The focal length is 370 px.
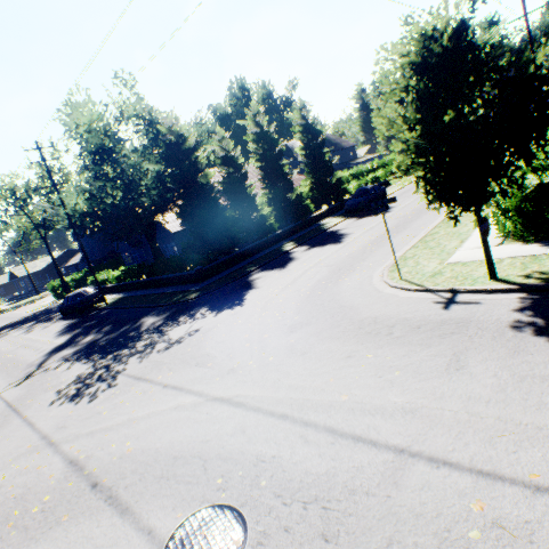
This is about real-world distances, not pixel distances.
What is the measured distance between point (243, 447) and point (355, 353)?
3211mm

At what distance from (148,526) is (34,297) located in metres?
73.7

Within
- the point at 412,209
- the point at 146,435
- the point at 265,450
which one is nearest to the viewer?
the point at 265,450

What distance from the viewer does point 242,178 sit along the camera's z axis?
86.0 ft

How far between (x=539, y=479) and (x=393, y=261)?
9.61 m

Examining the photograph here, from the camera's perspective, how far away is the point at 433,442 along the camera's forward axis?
5169 millimetres

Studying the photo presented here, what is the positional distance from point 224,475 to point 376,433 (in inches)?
95.1

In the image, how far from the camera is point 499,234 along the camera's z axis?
12.5m

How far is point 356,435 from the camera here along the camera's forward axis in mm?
5711

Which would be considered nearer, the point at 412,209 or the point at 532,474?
the point at 532,474

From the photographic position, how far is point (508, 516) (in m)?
3.96

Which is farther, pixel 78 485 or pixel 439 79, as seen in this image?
pixel 439 79

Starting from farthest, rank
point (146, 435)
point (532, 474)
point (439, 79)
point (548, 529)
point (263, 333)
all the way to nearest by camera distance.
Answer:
1. point (263, 333)
2. point (439, 79)
3. point (146, 435)
4. point (532, 474)
5. point (548, 529)

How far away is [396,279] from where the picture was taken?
455 inches

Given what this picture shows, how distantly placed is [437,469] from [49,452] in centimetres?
802

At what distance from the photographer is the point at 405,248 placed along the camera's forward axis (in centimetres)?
1504

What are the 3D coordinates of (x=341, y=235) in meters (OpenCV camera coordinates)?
(3.94, -2.34, 22.19)

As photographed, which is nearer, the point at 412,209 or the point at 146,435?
the point at 146,435

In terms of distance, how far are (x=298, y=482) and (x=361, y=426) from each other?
52.8 inches

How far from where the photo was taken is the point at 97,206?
83.5ft

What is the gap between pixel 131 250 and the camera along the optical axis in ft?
148

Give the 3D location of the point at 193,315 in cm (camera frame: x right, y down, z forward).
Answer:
(-352, 175, 1547)

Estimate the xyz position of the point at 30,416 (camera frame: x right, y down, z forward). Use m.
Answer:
(-7.31, 4.22, 10.43)
